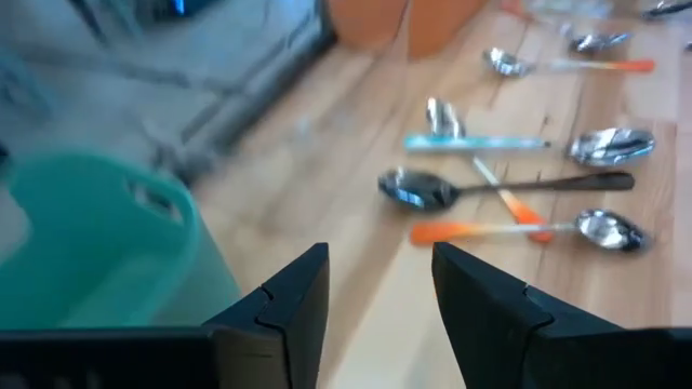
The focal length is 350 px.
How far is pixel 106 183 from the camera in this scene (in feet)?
0.801

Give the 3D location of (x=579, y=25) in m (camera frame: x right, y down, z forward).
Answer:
(0.287, -0.216, 0.433)

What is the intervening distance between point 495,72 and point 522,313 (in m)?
0.398

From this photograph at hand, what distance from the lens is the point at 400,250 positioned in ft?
0.901

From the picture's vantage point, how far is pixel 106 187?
24.8cm

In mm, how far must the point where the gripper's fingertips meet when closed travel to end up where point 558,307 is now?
53

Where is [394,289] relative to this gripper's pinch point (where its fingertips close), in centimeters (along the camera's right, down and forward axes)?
(2.3, 4.7, 14.6)

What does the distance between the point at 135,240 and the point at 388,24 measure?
350mm

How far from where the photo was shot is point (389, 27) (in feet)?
1.357

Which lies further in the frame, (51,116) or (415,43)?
(51,116)

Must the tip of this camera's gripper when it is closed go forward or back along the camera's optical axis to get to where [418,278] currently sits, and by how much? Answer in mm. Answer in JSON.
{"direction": "forward", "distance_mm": 148}

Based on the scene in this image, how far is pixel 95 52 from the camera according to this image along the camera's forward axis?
275.2 centimetres

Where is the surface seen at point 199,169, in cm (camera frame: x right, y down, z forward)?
(-15.8, -3.1, 36.9)

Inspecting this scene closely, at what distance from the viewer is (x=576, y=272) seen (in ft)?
0.785

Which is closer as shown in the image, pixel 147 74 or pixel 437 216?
pixel 437 216

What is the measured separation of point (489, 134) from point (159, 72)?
2548mm

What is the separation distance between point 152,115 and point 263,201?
2014 mm

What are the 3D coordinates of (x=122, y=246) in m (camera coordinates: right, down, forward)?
(-0.193, 0.042, 0.296)

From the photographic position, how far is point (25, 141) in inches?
81.87

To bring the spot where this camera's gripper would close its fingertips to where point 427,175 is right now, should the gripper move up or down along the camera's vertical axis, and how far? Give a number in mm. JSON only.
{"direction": "up", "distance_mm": 39}

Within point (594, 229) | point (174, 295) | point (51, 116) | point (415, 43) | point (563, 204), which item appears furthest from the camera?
point (51, 116)

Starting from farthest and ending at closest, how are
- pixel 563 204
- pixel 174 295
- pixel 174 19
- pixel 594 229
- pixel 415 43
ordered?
pixel 174 19, pixel 415 43, pixel 563 204, pixel 594 229, pixel 174 295

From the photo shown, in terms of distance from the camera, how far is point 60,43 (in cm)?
298.2

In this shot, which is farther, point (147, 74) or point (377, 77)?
point (147, 74)

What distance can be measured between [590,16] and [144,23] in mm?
3510

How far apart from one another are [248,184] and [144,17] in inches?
141.02

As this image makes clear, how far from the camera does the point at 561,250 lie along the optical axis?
251 millimetres
